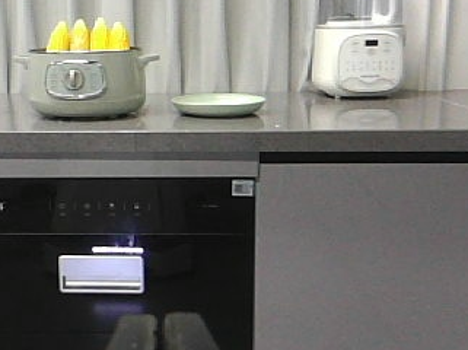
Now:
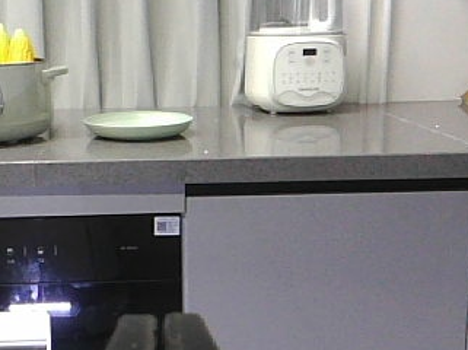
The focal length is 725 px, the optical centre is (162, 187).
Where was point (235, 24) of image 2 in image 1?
[304, 17]
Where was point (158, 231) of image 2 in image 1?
[235, 192]
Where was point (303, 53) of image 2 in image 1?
[366, 43]
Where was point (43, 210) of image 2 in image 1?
[140, 172]
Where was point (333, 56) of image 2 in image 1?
[393, 46]
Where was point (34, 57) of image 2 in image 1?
[130, 46]
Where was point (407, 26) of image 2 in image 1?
[464, 21]
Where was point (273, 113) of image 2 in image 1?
[337, 97]
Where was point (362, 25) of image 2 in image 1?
[422, 19]
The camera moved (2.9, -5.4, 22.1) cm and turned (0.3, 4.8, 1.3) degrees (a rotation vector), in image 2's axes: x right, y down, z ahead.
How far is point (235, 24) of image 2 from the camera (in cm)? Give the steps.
Match in image 1: (304, 17)
Lens distortion: small
Corrected for the turn = (304, 17) rotated by (-0.3, -4.8, -1.3) degrees = (238, 21)
Shift in x = 238 - 235 = 3 px, too small to triangulate
Depth ≈ 168.1 cm
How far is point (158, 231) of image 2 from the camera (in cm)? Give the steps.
Match in image 1: (235, 192)
Lens distortion: small
Corrected for the turn = (235, 192) rotated by (-0.3, -4.8, -1.3) degrees = (174, 195)
Shift in y = 195 - 231 = -36 px
Pixels from centre = 195 - 187 = 8 px
Depth = (focal length · move down - pixels from centre · move ahead) / shift = (725 · (-5.4) - 8 · 22.1) / (-36) = (-3915 - 176.8) / (-36) = -4091.8 / (-36) = 113.7 cm
